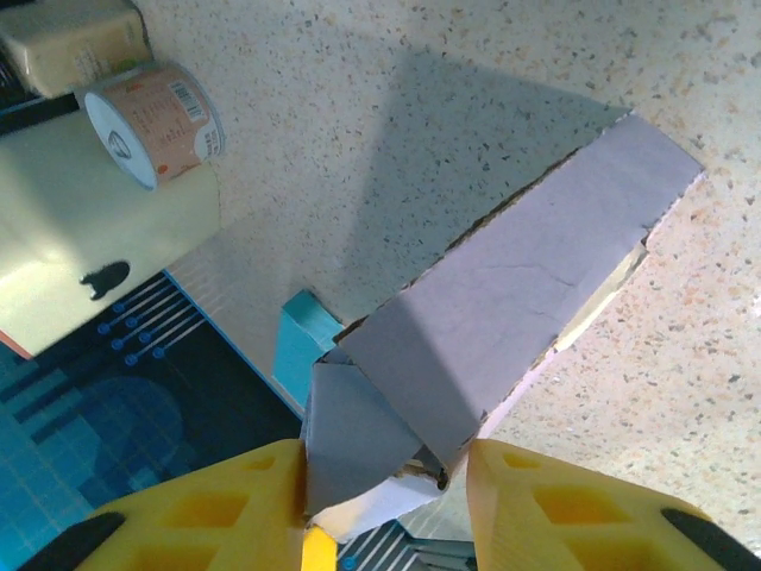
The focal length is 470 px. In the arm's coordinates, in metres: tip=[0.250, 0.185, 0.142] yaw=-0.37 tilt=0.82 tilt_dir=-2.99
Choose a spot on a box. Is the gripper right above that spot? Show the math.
Box: at (523, 286)
Spot straight below the gripper: (389, 463)
Offset right in the picture ≈ 0.000 m
Offset up in the picture ≈ 0.015 m
Picture right, in the arm's axes = (cos(yaw), sin(yaw)) = (cos(-0.37), sin(-0.37)) = (0.932, -0.362)
Picture up, in the arm's axes = (-sin(yaw), cos(yaw)) = (0.362, 0.932)
Move = offset right · picture right + offset up · picture up = 0.000 · (0.932, -0.362) + 0.015 · (0.362, 0.932) = (0.005, 0.014) m
Target = tip + move = (0.250, 0.185) + (0.005, 0.014) = (0.255, 0.199) m
Distance to move = √(0.005² + 0.014²) = 0.015 m
Lined up (within 0.02 m)? 0.015 < 0.02, so yes
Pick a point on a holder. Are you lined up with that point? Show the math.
Holder: at (95, 238)
Spot straight below the gripper: (389, 463)
Offset right in the picture ≈ -0.316 m
Offset up in the picture ≈ -0.137 m (measured parallel to the ground, though from here the point appears above the landing spot)
Picture right, in the arm's axes = (cos(yaw), sin(yaw)) = (cos(-0.37), sin(-0.37)) = (0.932, -0.362)
Picture up, in the arm's axes = (-sin(yaw), cos(yaw)) = (0.362, 0.932)
Move = offset right · picture right + offset up · picture up = -0.316 · (0.932, -0.362) + (-0.137) · (0.362, 0.932) = (-0.344, -0.013) m
Target = tip + move = (0.250, 0.185) + (-0.344, -0.013) = (-0.094, 0.172) m
Distance to move = √((-0.344)² + (-0.013)²) = 0.344 m
Lined up (within 0.02 m)? 0.344 ≥ 0.02, so no
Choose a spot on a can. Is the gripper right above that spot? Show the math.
Can: at (155, 125)
Spot straight below the gripper: (389, 463)
Offset right in the picture ≈ -0.289 m
Offset up in the picture ≈ -0.062 m (measured parallel to the ground, though from here the point appears above the landing spot)
Picture right, in the arm's axes = (cos(yaw), sin(yaw)) = (cos(-0.37), sin(-0.37)) = (0.932, -0.362)
Picture up, in the arm's axes = (-sin(yaw), cos(yaw)) = (0.362, 0.932)
Move = offset right · picture right + offset up · picture up = -0.289 · (0.932, -0.362) + (-0.062) · (0.362, 0.932) = (-0.292, 0.047) m
Target = tip + move = (0.250, 0.185) + (-0.292, 0.047) = (-0.042, 0.232) m
Distance to move = √((-0.292)² + 0.047²) = 0.296 m
Lined up (within 0.02 m)? 0.296 ≥ 0.02, so no
